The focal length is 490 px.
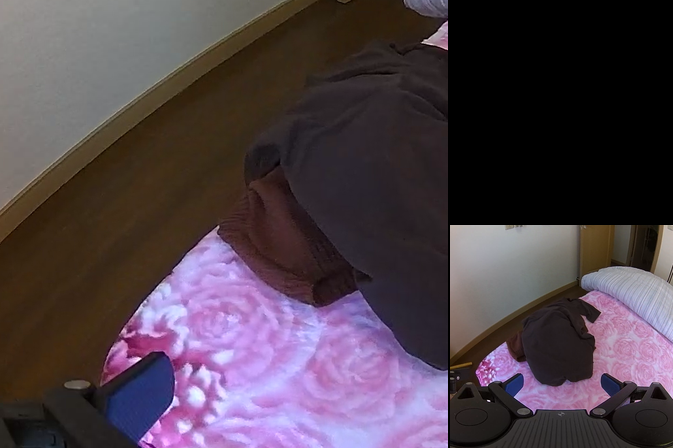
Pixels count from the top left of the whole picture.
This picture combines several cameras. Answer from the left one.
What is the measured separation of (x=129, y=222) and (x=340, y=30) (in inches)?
39.22

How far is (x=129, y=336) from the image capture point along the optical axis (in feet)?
1.44

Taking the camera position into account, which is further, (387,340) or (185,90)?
(185,90)

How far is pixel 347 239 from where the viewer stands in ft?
1.33

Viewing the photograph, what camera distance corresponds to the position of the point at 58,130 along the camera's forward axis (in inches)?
47.65

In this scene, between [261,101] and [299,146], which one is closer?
[299,146]

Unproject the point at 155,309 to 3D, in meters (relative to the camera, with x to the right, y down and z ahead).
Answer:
(-0.066, 0.079, 0.450)

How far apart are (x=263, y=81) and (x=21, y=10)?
0.77 meters

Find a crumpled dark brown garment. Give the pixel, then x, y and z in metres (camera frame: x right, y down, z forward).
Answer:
(411, 208), at (0.162, -0.014, 0.400)

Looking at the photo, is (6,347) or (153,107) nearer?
(6,347)

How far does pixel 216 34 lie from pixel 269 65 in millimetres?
200

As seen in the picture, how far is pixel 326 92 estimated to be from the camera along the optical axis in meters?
0.54

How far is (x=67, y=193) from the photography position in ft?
4.26

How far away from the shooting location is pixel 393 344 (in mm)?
397

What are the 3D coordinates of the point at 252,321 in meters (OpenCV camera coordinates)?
(0.024, 0.087, 0.427)

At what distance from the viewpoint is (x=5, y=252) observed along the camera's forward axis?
4.017 ft

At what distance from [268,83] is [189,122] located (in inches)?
10.91

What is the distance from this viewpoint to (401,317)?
14.76 inches
